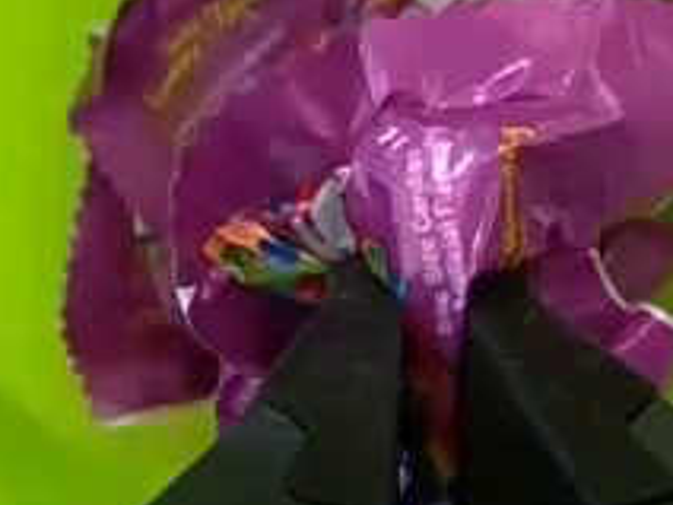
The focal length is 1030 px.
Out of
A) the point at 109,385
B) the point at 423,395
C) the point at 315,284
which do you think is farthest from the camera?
the point at 109,385

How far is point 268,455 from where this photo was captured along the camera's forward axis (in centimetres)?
6.7

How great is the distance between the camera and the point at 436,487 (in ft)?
0.32

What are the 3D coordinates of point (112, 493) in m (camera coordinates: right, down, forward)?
(-0.032, 0.035, 0.154)

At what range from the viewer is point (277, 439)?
69 millimetres

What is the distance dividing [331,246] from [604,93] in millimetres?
33

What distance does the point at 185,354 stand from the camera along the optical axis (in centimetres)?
15.4

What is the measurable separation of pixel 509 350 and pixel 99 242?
0.296 ft

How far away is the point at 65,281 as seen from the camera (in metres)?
0.16

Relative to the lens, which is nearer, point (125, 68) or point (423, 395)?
point (423, 395)

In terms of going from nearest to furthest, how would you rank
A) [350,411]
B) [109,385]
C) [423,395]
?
[350,411]
[423,395]
[109,385]

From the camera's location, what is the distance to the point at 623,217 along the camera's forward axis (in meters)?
0.11

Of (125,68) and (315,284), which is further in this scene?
(125,68)

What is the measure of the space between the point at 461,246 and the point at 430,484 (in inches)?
0.88

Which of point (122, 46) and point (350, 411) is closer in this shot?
point (350, 411)

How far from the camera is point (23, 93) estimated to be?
0.15m

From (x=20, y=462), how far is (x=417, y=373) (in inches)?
3.10

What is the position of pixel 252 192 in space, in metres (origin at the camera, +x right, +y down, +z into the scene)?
(-0.010, -0.007, 0.119)

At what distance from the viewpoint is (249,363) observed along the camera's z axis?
0.409 feet

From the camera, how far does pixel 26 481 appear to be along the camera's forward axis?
0.485ft

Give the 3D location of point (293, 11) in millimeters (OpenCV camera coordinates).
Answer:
(-6, -35, 147)

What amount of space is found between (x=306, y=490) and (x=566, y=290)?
0.06 metres
